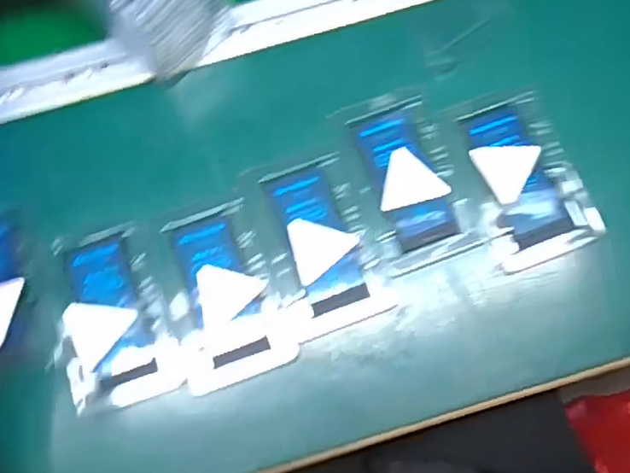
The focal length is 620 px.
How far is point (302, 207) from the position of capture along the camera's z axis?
43.7 centimetres

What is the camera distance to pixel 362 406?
42.3cm

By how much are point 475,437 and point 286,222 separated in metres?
0.241

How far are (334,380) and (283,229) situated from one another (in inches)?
4.33

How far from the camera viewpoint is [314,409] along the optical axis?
1.373 ft

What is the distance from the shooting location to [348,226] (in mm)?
435

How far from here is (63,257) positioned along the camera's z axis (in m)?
0.433

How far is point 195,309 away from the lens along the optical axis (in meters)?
0.425

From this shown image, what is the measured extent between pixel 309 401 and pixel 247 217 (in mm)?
134

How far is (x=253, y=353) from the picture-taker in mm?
417

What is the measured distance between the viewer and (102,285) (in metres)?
0.428

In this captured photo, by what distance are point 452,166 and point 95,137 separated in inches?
10.64

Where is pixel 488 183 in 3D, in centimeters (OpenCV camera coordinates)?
(12.4, -3.8, 44.1)

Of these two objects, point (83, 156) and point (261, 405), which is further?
point (83, 156)

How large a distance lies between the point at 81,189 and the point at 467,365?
305 mm

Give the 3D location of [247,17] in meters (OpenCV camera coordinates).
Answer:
(-0.053, -0.172, 0.485)

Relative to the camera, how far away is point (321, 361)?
41.9cm

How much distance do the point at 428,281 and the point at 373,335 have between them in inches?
2.16

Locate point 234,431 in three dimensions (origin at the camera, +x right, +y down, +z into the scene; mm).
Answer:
(-54, 131, 415)
